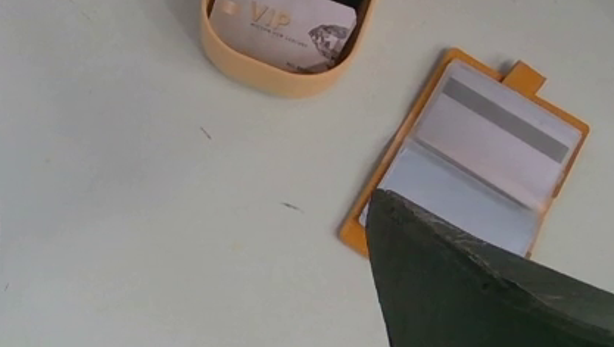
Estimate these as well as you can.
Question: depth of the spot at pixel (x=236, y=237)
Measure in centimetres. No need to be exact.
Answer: That's 39 cm.

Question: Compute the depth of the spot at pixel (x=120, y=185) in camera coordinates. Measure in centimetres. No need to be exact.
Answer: Looks like 38 cm.

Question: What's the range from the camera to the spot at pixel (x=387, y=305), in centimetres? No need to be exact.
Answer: Roughly 14 cm from the viewpoint.

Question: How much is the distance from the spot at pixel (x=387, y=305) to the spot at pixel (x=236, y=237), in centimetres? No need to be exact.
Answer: Somewhere around 26 cm.

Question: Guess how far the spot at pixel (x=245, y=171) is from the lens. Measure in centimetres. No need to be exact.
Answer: I'd say 40 cm.

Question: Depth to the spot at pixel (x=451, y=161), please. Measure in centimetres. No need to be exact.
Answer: The spot at pixel (x=451, y=161) sits about 42 cm away.

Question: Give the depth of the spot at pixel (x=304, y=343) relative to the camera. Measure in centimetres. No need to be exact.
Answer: Roughly 38 cm from the viewpoint.

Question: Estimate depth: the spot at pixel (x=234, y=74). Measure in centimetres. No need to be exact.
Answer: Roughly 41 cm from the viewpoint.

